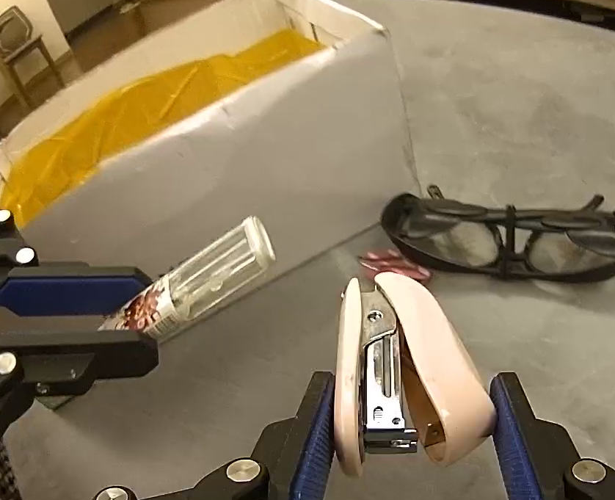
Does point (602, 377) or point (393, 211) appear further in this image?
point (393, 211)

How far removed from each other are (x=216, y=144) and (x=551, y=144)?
0.229 metres

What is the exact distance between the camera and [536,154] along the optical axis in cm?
28.1

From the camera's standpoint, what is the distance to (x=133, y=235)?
0.220 metres

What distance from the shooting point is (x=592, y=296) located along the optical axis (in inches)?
7.84

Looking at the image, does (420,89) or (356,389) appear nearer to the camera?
(356,389)

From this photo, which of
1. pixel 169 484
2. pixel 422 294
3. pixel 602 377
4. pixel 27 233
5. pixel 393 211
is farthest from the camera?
pixel 393 211

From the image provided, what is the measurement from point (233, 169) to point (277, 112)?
0.114 feet

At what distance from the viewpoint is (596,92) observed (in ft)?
1.015

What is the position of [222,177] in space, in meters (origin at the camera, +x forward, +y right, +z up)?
(0.219, -0.043, 0.035)

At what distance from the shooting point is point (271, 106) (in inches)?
8.11

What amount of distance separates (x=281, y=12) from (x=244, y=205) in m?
0.241

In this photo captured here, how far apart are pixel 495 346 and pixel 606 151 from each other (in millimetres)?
176

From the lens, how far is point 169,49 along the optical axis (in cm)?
36.7

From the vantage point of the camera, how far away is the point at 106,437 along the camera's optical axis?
24.8cm

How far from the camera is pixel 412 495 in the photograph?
0.564ft

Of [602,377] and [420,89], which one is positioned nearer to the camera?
[602,377]

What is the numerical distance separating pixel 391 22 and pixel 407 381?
1.727 feet

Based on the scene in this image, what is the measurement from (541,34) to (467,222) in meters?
0.320

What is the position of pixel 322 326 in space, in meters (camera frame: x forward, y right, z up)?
(0.247, 0.008, -0.042)

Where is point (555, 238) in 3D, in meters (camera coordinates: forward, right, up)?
(0.226, 0.138, 0.007)

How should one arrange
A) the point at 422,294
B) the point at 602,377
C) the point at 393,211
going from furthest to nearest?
the point at 393,211 > the point at 602,377 > the point at 422,294

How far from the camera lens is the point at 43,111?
1.168 ft
